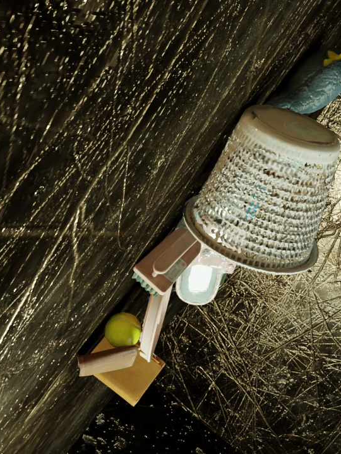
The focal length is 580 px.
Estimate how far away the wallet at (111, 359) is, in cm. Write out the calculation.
Edge pixels: (78, 366), (137, 354)
Actual span across the line of sight: about 10.7 cm
Apparent span = sqrt((137 - 78)^2 + (366 - 354)^2) = 60 px
Distance from the camera = focal length * actual span / apparent span = 580 * 10.7 / 60 = 103.4 cm
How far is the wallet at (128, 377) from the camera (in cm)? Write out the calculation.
Edge pixels: (96, 346), (150, 385)
Actual span across the line of sight: about 13.1 cm
Apparent span = sqrt((150 - 96)^2 + (385 - 346)^2) = 67 px
Distance from the camera = focal length * actual span / apparent span = 580 * 13.1 / 67 = 113.4 cm
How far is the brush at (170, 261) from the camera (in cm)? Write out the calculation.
Edge pixels: (193, 235), (142, 286)
Actual span across the line of sight: about 11.8 cm
Apparent span = sqrt((193 - 142)^2 + (286 - 235)^2) = 72 px
Distance from the camera = focal length * actual span / apparent span = 580 * 11.8 / 72 = 95.1 cm
